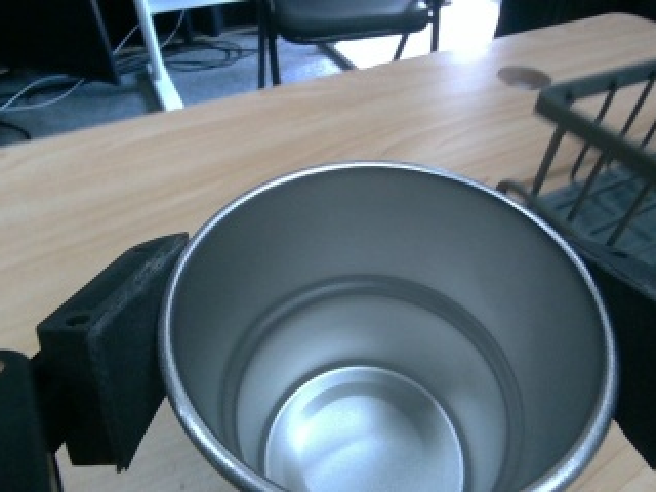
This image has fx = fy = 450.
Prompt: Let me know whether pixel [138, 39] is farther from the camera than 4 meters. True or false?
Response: False.

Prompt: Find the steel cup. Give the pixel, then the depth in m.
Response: [386, 339], 0.116 meters

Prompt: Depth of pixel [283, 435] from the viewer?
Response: About 0.111 meters.

